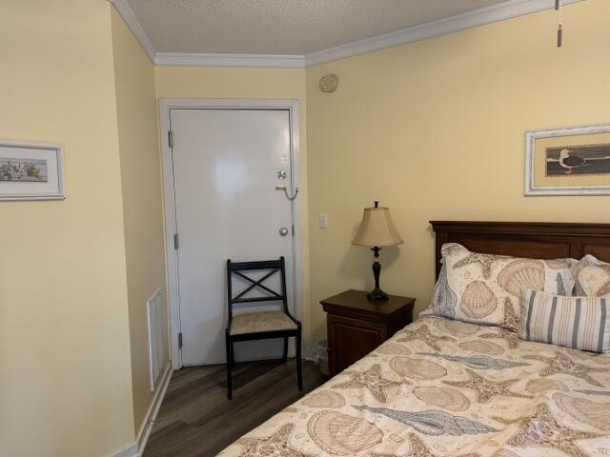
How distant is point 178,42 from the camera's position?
284 cm

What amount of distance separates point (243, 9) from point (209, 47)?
0.64 meters

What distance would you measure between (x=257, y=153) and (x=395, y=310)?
162 cm

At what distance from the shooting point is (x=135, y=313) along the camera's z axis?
2258 mm

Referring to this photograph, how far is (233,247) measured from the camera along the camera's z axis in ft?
10.7

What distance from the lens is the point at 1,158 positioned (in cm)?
172

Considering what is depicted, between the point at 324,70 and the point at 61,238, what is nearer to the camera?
the point at 61,238

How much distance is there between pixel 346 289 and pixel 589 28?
220 cm

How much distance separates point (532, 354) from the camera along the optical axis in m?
1.72

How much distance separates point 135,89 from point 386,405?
2258 mm

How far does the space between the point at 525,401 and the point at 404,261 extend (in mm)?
1555

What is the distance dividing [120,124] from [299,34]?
1.39 metres

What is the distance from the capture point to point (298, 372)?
2816 millimetres

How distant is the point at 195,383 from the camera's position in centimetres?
299

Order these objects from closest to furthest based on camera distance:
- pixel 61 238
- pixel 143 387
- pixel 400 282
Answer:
pixel 61 238 → pixel 143 387 → pixel 400 282

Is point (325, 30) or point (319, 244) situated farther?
point (319, 244)

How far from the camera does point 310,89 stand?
10.6 feet

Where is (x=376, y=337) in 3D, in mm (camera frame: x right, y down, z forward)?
(439, 675, 2512)

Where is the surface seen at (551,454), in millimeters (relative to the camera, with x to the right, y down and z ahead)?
(622, 572, 1025)

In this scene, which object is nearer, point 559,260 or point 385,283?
point 559,260

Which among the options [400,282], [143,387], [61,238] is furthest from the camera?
[400,282]

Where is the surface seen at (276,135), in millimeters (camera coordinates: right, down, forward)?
(-225, -744, 3252)

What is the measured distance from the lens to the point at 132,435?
2.14 metres
